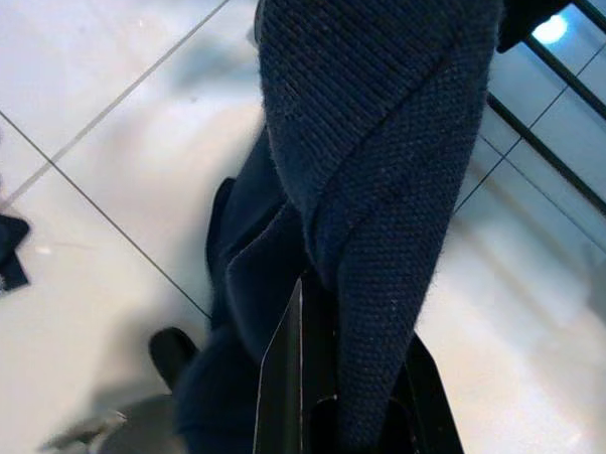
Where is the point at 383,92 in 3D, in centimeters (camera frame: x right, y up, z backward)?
(1.3, 2.1, -6.4)

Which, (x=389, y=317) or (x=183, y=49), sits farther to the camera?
(x=183, y=49)

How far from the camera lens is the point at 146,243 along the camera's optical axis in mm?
645

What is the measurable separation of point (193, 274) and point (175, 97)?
0.295 metres

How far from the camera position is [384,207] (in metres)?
0.063

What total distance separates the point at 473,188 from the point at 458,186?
75.2 cm

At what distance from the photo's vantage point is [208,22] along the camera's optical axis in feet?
2.260

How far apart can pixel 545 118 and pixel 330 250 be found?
0.848 meters

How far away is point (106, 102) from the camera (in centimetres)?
64.9

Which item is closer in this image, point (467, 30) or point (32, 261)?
point (467, 30)

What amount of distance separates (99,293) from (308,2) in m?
0.657

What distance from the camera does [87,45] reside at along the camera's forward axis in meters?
0.655

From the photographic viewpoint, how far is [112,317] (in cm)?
62.2

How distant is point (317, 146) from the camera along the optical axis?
0.069 metres

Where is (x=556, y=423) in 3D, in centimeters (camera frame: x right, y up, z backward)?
(45.3, -35.2, -73.6)

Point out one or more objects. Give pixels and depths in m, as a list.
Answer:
- dark blue knitted garment (383, 135): 0.063 m

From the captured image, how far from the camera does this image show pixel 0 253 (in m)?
0.601

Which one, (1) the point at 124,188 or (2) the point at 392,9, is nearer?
(2) the point at 392,9
